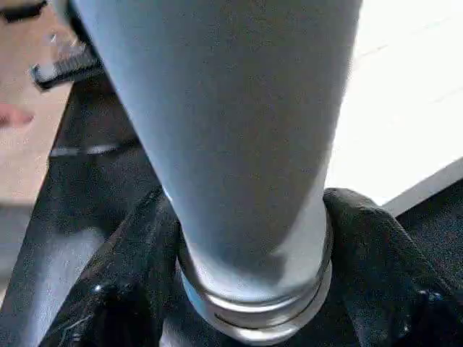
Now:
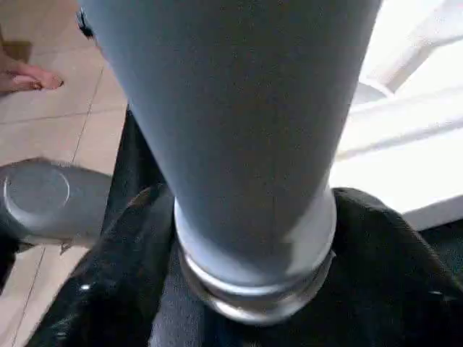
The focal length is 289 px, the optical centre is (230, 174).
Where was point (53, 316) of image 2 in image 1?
on the gripper
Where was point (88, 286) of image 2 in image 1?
on the gripper
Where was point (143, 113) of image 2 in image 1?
on the gripper
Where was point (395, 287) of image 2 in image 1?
on the gripper
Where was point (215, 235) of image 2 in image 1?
on the gripper
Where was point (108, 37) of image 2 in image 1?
on the gripper
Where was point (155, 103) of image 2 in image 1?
on the gripper
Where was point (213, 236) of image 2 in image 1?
on the gripper
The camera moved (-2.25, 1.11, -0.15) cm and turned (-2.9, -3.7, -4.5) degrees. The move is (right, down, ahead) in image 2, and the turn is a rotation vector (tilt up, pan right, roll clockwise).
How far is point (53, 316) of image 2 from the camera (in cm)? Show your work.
In image 1: it moves with the camera, so can't triangulate
Depth by eye ≈ 5.3 cm
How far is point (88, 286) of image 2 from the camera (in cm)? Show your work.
In image 1: it moves with the camera, so can't triangulate
Depth by eye ≈ 5.7 cm
